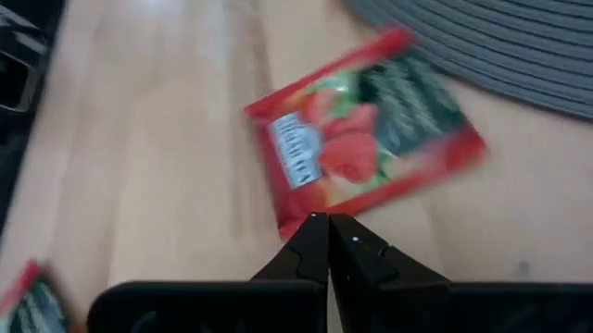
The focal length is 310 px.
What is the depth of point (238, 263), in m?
0.12
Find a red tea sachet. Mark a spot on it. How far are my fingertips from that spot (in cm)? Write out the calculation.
Where the fingertips would meet: pixel (328, 219), depth ~ 10.9 cm
Red tea sachet: pixel (365, 130), depth ~ 11.3 cm
Forward = object depth - fingertip depth = 11.3 - 10.9 = 0.4 cm
Right of the fingertips ~ 1.4 cm
Down from the fingertips ~ -3.2 cm
Total distance = sqrt(forward**2 + right**2 + down**2) = sqrt(0.4**2 + 1.4**2 + (-3.2)**2) = 3.5 cm
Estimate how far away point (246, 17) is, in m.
0.17
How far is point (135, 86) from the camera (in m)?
0.18
